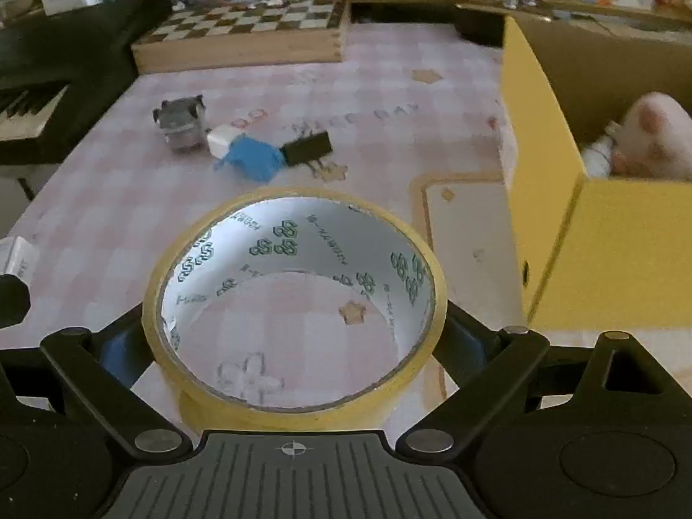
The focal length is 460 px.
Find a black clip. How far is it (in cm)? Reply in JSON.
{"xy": [307, 147], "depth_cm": 40.1}
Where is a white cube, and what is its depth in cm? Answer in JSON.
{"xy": [223, 139], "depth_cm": 40.5}
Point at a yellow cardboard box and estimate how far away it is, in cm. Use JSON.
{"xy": [666, 250], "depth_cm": 18.2}
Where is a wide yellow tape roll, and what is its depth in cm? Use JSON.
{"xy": [294, 306], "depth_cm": 29.0}
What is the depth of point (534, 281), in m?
0.237
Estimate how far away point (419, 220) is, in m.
0.334
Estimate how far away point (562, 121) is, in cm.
20.6
